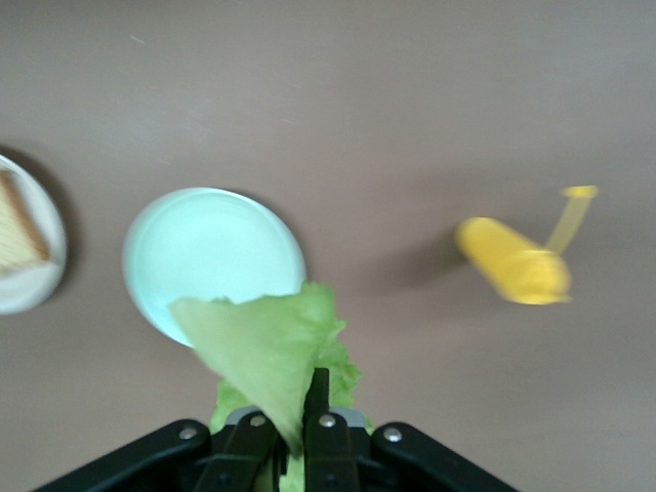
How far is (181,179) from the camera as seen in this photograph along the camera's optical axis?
1.476 ft

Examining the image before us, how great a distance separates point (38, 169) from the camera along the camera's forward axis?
1.483 ft

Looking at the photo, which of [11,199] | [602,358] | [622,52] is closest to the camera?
[622,52]

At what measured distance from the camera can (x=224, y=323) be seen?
0.457 feet

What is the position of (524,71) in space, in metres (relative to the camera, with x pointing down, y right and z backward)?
(-0.183, 0.201, -0.408)

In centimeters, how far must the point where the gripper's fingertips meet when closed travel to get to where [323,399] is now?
3.2

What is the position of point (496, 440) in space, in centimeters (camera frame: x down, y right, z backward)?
(26.3, 22.7, -53.8)

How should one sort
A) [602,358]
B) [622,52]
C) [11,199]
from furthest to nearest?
1. [602,358]
2. [11,199]
3. [622,52]

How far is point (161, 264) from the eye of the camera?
1.537 ft

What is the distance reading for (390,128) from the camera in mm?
427

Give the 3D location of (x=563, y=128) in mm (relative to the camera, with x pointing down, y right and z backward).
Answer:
(-128, 250, -422)

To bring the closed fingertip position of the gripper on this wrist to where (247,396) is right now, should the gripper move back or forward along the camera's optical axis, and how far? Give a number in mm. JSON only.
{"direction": "back", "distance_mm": 36}

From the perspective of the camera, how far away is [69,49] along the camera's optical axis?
0.41m

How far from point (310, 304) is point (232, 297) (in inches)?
13.49

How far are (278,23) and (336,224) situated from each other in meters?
0.22

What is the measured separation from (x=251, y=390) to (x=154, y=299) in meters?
0.39

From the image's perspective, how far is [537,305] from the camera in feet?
1.57

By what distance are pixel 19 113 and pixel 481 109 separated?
504mm

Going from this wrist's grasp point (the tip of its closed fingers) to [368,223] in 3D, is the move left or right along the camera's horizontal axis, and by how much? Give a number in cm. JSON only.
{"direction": "right", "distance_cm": 5.4}

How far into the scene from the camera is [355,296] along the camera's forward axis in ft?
1.59

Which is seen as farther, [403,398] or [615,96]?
[403,398]

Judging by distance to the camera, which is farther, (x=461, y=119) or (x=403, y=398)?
(x=403, y=398)

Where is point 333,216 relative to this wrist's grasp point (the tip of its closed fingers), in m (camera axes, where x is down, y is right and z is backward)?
(-0.095, 0.014, -0.293)

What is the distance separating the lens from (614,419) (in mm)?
522

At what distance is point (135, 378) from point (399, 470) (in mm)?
521

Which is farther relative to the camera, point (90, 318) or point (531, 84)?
point (90, 318)

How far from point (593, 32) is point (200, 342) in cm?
47.7
